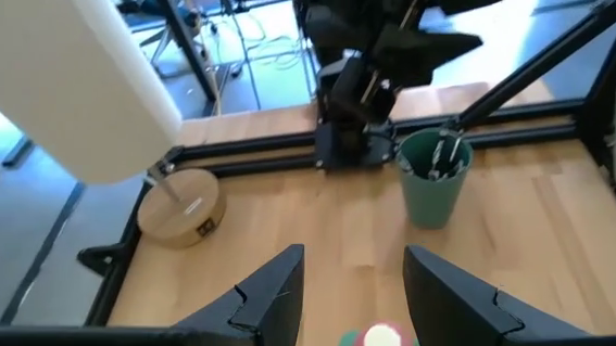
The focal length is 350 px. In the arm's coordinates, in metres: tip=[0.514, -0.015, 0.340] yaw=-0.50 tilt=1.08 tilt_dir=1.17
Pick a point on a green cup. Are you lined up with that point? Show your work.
Green cup: pixel (435, 186)
Spot straight below the gripper: below the picture
Gap right in the picture: about 0.082 m
Gap up in the picture: about 0.218 m
Picture right, in the arm's axes = (cos(yaw), sin(yaw)) = (cos(-0.50), sin(-0.50)) = (0.878, -0.479)
Picture up, in the arm's axes = (-sin(yaw), cos(yaw)) = (0.479, 0.878)
Move = gap right * picture right + gap up * picture up = 0.082 * (0.878, -0.479) + 0.218 * (0.479, 0.878) = (0.176, 0.152) m
New position = tip + move = (0.514, -0.015) + (0.176, 0.152) = (0.690, 0.137) m
Distance to move = sqrt(0.176^2 + 0.152^2) = 0.233 m
Lined up (within 0.02 m)? 0.233 >= 0.02, so no
